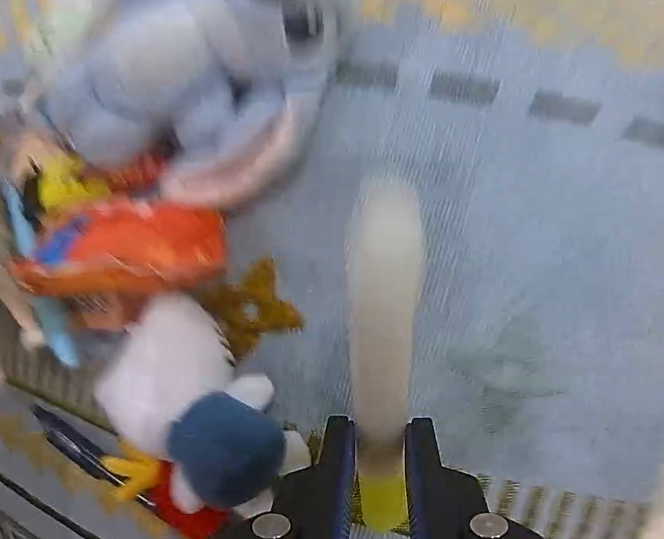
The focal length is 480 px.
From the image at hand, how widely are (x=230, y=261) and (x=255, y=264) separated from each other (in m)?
0.01

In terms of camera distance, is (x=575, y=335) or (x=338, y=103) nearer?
(x=575, y=335)

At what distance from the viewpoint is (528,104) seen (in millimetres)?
173

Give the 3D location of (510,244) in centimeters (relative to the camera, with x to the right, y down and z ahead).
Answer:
(6.3, -0.9, 16.5)

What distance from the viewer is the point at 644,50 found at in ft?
0.54

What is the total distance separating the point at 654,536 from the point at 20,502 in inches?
12.08

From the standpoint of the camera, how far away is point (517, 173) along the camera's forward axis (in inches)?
6.65

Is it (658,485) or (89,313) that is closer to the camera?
(658,485)

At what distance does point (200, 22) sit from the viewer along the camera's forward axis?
0.17 m

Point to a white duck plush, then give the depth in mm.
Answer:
(188, 401), 152 mm

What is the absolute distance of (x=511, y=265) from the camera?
163 millimetres

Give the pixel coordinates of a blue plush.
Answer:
(196,62)

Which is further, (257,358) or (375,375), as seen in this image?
(257,358)

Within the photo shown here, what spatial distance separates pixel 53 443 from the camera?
0.20m

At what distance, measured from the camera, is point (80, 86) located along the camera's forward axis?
18.3 cm

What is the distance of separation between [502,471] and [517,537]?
0.300 feet

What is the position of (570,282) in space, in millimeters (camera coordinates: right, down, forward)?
(83, 3, 157)

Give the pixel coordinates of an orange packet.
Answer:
(126, 243)

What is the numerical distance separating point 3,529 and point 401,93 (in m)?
0.31

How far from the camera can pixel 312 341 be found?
0.18 metres
